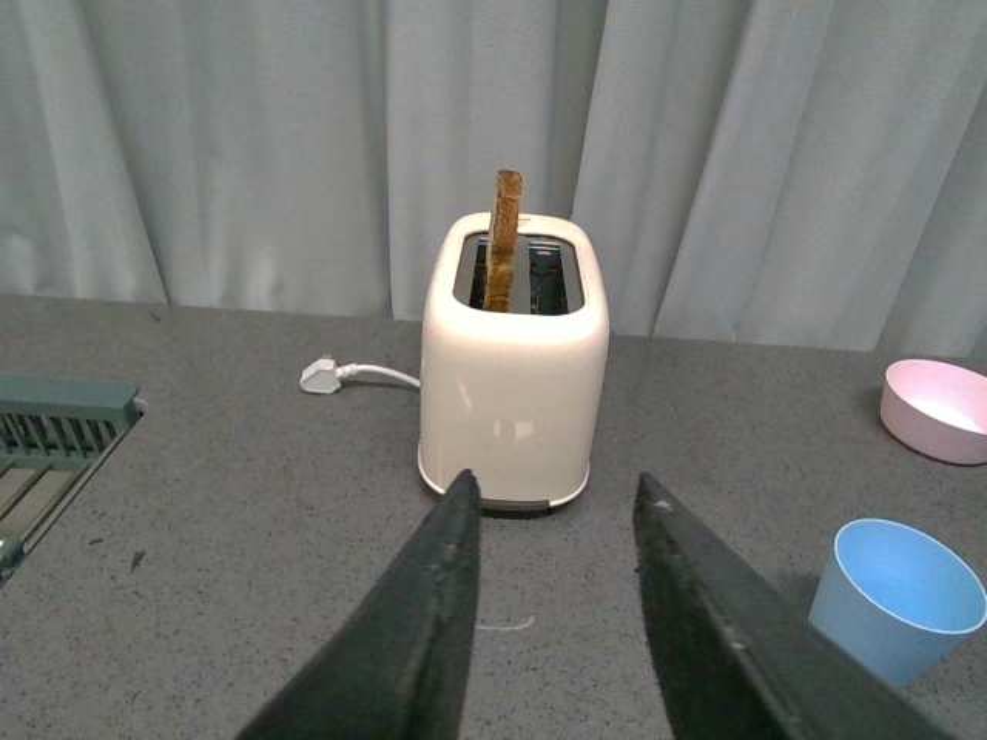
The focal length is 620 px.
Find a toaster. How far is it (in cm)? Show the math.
Location: (512, 381)
Edge pixels: (421, 357), (603, 366)
Apparent size = sqrt((603 - 421)^2 + (366 - 357)^2) = 182 px
Real size: about 12.1 cm
Distance = focal length * real size / apparent size = 620 * 12.1 / 182 = 41.2 cm
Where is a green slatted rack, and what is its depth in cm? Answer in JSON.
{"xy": [64, 424], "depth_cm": 57.4}
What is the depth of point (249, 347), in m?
0.66
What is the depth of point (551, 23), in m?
0.55
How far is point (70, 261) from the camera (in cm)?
70.8
